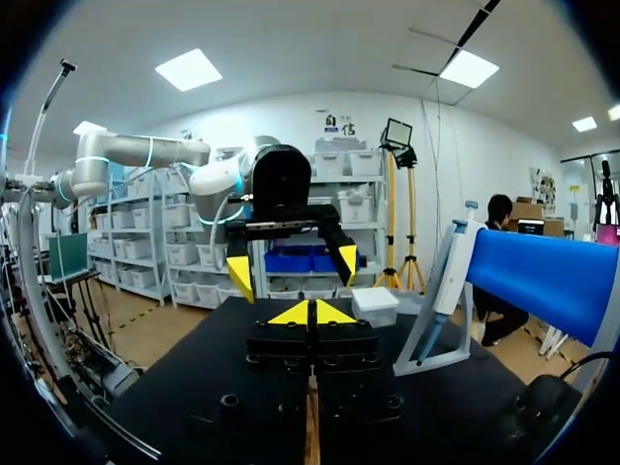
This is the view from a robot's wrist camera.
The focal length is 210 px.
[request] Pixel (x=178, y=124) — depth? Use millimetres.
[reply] 2385 millimetres.
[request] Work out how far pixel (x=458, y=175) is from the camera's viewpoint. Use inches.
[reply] 86.1 inches.
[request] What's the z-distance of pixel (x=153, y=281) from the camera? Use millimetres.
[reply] 2328 millimetres.
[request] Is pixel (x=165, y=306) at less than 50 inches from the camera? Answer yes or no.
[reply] No.
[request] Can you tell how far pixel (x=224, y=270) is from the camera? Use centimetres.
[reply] 195.5 centimetres.
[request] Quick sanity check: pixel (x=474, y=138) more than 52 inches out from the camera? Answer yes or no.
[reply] Yes.
